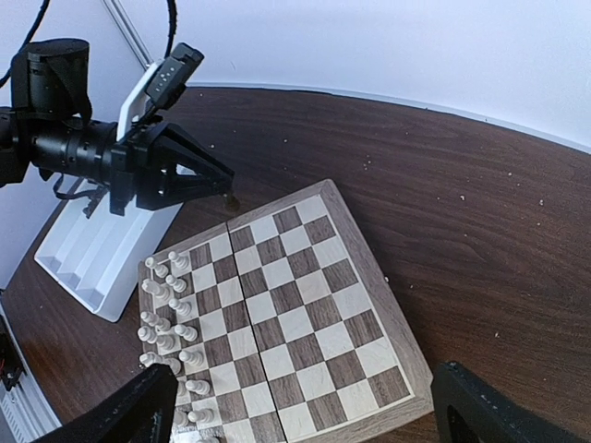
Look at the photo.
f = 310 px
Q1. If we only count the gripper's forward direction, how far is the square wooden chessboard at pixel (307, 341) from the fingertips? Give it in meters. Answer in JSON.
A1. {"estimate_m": 0.152}

